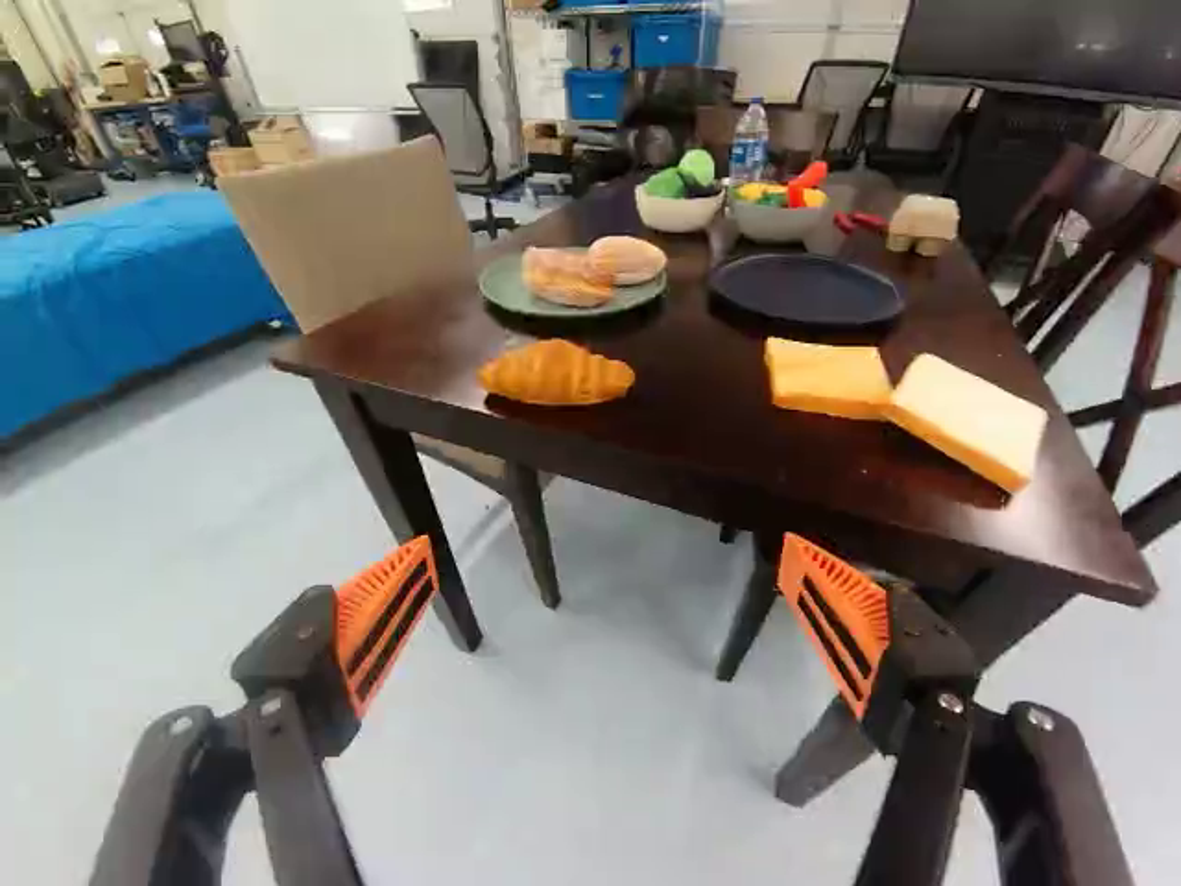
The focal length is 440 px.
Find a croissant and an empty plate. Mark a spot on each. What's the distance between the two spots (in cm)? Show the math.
Croissant: pixel (556, 371), depth ~ 38.4 cm
Empty plate: pixel (809, 288), depth ~ 60.7 cm
Offset in the image plane ~ 36.3 cm
Depth offset = 60.7 - 38.4 = 22.3 cm
Total distance = sqrt(offset in the image plane**2 + depth offset**2) = sqrt(36.3**2 + 22.3**2) = 42.6 cm
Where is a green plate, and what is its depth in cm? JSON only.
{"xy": [502, 288], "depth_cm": 58.2}
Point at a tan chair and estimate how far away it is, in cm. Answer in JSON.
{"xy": [351, 229], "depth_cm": 81.5}
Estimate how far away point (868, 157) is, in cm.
281.1
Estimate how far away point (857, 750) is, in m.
0.526
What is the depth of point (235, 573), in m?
1.104
